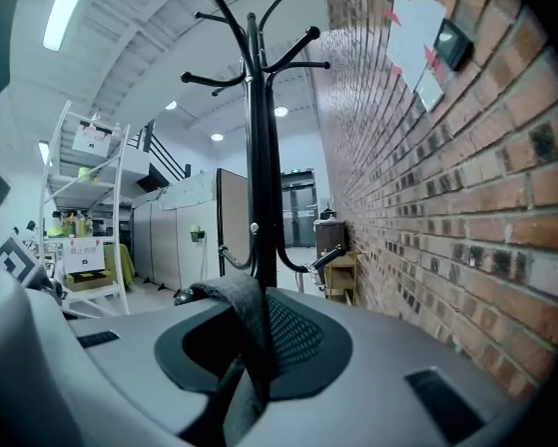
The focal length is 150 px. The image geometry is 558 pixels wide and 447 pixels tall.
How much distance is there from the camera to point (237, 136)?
5057 millimetres

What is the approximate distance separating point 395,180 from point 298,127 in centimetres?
525.0

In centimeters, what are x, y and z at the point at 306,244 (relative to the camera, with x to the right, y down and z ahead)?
(89.3, 67.0, 479.5)

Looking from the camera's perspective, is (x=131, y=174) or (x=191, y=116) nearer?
(x=131, y=174)

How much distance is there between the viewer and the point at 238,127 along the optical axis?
16.616 ft

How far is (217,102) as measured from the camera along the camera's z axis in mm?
3772

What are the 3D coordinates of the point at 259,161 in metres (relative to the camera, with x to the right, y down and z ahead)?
(-0.025, -0.081, 0.185)

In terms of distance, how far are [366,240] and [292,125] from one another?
5135 millimetres

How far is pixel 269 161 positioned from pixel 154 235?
2851mm

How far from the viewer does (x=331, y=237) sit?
6.357 ft

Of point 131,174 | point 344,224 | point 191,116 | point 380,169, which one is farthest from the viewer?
point 191,116

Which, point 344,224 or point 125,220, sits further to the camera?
point 125,220

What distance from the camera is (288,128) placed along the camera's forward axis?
482.9 cm

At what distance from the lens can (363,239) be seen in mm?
1243

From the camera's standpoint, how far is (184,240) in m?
1.767

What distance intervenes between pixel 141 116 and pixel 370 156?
2.238 metres

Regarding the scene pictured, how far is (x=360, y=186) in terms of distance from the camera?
1.196 meters

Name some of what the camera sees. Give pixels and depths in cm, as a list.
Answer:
- coat rack [261, 157]: 18.6 cm
